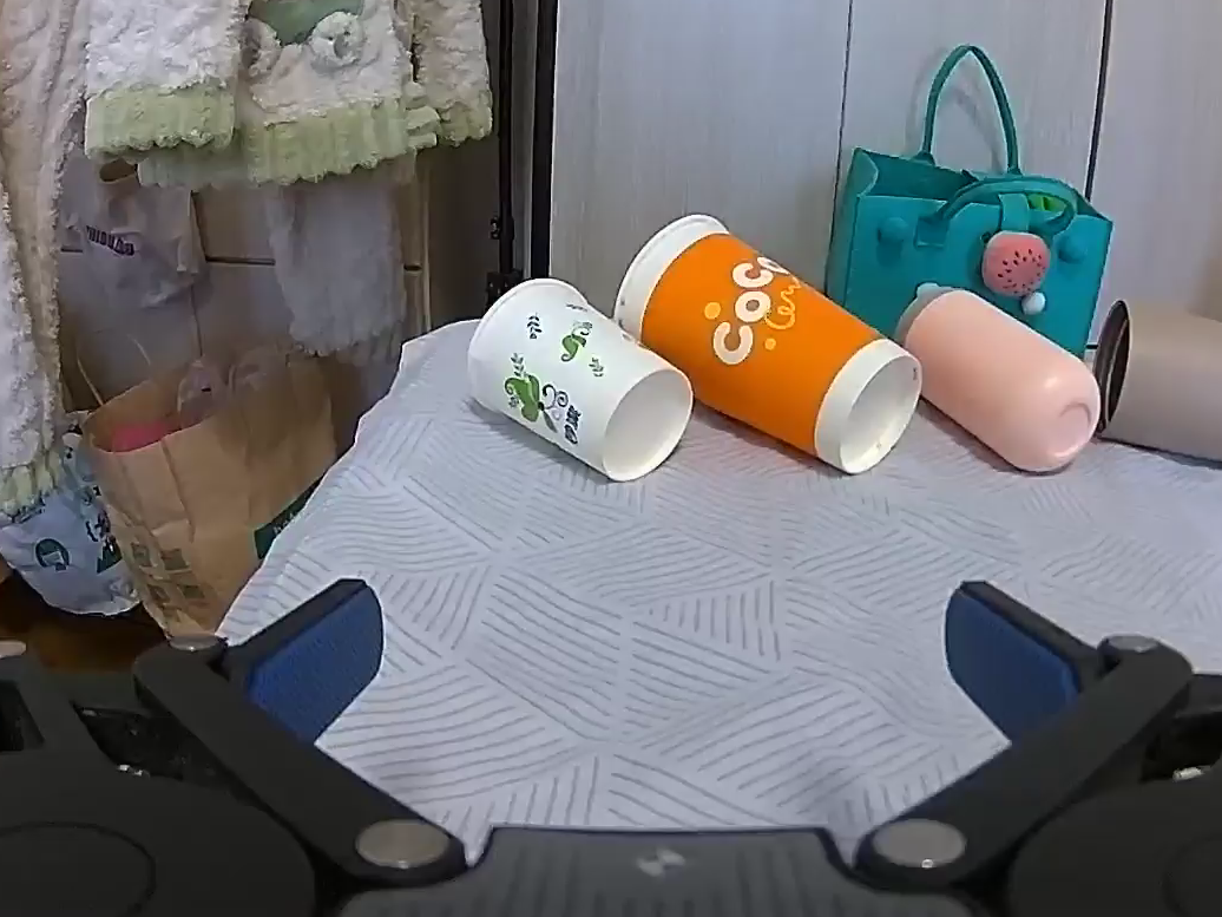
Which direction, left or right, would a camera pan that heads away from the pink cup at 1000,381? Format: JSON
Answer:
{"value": "left"}
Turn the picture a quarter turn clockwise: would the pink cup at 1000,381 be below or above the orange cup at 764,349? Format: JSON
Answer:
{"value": "below"}
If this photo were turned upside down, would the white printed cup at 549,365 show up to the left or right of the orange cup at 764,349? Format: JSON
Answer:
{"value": "right"}
